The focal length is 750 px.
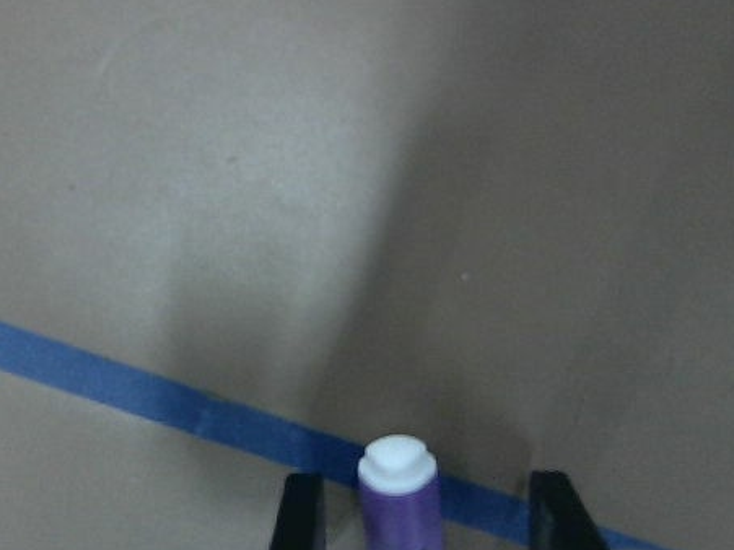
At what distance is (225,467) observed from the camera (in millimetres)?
159

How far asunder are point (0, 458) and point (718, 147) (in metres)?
0.156

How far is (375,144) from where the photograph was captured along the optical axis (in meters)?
0.141

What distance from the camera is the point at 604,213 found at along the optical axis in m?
0.144

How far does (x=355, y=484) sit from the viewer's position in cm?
16.0

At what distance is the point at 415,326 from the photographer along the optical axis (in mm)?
150

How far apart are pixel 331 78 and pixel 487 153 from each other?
32 millimetres

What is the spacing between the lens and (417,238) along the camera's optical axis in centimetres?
14.5

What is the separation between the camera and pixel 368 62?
137 mm

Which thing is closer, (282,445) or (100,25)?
(100,25)

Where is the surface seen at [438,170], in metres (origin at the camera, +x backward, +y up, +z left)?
(-0.142, 0.020, -0.014)

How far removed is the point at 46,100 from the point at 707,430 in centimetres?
14.5

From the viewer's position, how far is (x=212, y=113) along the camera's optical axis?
0.139m

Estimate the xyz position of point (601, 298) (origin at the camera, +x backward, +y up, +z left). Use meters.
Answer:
(-0.148, -0.005, -0.046)

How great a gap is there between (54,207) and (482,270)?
0.273 feet

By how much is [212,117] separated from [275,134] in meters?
0.012

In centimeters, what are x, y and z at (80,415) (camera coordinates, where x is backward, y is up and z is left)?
(-15.6, -2.9, 5.9)

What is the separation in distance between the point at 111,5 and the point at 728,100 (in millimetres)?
114

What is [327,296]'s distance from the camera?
0.149 meters
